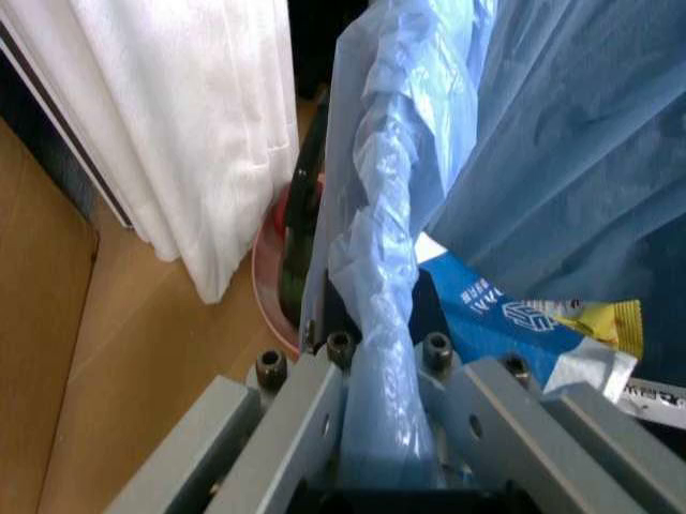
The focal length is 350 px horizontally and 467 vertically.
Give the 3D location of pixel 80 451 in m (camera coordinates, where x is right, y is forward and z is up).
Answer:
(-0.306, 0.402, -0.171)

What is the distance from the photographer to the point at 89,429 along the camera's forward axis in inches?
16.16

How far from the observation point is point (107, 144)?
36.4 cm

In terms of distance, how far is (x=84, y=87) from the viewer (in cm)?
31.7

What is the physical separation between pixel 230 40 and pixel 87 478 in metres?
0.40

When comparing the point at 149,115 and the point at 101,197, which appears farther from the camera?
the point at 101,197

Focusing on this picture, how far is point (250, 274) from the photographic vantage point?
49.3 centimetres

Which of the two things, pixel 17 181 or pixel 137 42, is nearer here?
pixel 137 42

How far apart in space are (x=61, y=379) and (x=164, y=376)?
0.376 ft

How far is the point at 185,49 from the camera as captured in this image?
297mm

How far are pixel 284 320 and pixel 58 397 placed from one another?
27.2 cm

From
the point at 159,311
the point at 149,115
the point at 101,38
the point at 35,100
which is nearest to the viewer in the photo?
the point at 101,38

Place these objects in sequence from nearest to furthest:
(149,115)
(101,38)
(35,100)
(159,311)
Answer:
(101,38) < (149,115) < (35,100) < (159,311)

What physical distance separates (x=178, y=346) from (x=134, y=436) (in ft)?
0.30

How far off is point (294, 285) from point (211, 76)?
0.18 meters

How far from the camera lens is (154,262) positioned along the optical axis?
0.49 metres

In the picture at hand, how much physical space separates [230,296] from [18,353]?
221 mm

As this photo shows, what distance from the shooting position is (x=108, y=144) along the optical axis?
36.4 centimetres

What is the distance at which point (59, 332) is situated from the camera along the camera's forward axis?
0.41m

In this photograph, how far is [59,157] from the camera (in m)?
0.43

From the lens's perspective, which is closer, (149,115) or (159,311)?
(149,115)

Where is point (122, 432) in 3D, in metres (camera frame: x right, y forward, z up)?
(-0.262, 0.412, -0.157)

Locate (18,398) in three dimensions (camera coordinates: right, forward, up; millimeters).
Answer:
(-326, 347, -107)
